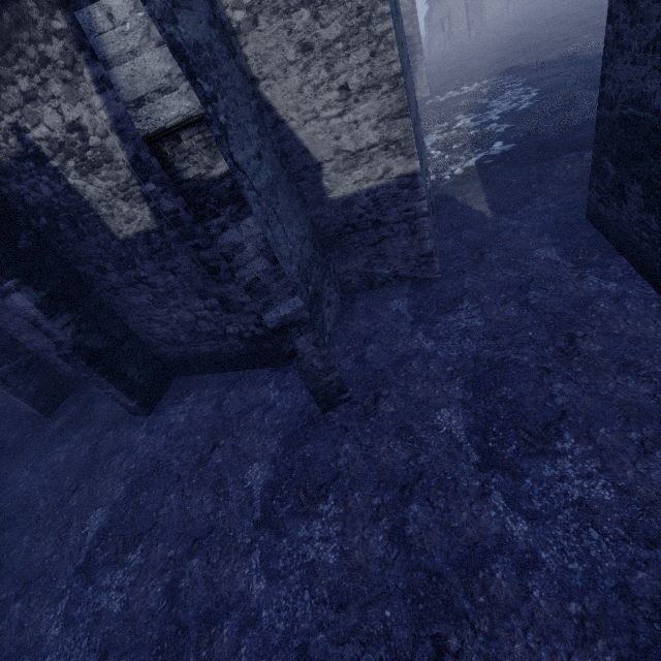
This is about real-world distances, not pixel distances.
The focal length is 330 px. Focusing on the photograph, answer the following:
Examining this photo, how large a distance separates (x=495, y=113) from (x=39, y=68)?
1881 cm

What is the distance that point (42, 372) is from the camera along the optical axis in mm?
9750

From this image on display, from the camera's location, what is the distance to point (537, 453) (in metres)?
4.31

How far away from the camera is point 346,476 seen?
16.5 feet

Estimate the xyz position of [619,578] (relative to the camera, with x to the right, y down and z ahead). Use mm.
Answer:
(2818, 2425, 3227)

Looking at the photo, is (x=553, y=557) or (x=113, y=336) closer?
(x=553, y=557)

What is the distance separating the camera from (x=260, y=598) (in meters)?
4.21

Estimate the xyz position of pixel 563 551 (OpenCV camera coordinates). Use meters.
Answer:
(2.48, 2.35, 3.52)

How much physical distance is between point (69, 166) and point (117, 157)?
3.18ft

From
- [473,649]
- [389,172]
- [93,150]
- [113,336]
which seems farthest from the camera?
[113,336]

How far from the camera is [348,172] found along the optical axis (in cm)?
678

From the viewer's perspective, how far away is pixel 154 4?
4.03 meters

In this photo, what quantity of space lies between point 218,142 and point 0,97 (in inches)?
124

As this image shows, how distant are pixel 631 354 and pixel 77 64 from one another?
8.56 metres

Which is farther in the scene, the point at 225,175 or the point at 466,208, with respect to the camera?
the point at 466,208

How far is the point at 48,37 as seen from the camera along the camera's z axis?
4.11 meters

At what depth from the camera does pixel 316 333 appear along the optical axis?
5.09 metres

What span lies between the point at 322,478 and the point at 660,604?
149 inches

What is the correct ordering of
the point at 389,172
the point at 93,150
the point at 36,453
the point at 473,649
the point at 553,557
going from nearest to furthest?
the point at 473,649 → the point at 553,557 → the point at 93,150 → the point at 389,172 → the point at 36,453

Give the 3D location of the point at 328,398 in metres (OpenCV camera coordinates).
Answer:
(-0.03, 1.21, 5.91)

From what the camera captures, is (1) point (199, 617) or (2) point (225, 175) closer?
(2) point (225, 175)

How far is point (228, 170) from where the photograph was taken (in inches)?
149

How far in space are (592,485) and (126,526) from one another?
710 cm
